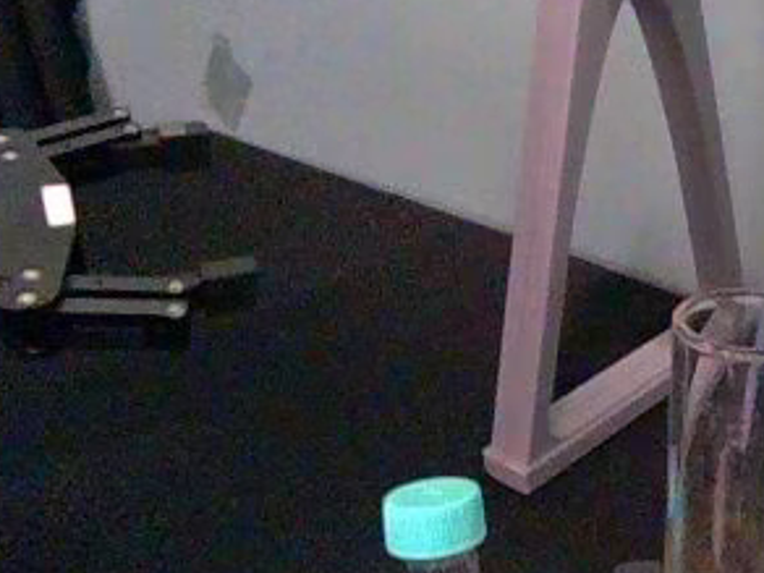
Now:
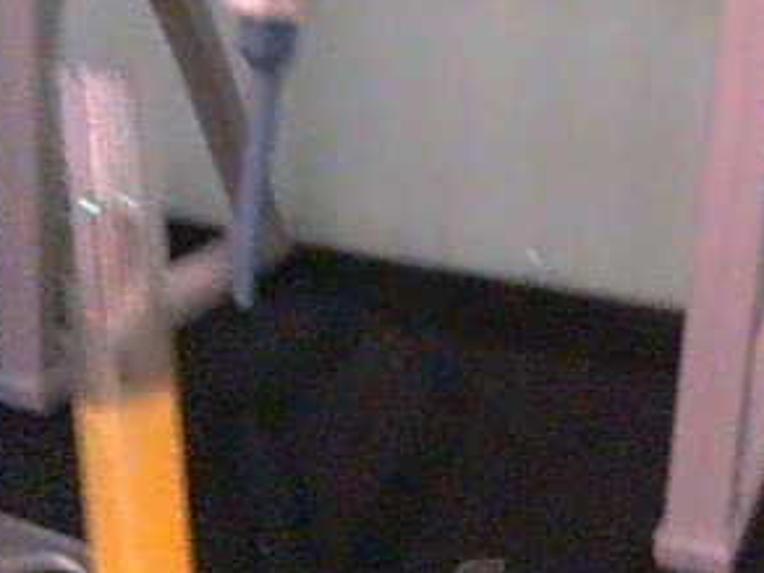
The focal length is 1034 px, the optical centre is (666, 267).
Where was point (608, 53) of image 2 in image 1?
out of view
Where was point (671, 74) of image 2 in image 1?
out of view
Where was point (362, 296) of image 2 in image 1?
out of view
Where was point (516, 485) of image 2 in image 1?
out of view
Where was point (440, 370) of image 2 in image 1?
out of view
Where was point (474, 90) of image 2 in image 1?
out of view
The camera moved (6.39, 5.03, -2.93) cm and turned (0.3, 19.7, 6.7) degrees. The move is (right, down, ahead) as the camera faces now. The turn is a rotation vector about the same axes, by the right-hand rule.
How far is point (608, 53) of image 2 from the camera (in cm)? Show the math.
In image 1: out of view, so can't triangulate
Depth ≈ 46.3 cm
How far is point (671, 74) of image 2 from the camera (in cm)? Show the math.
In image 1: out of view, so can't triangulate
Depth ≈ 45.9 cm
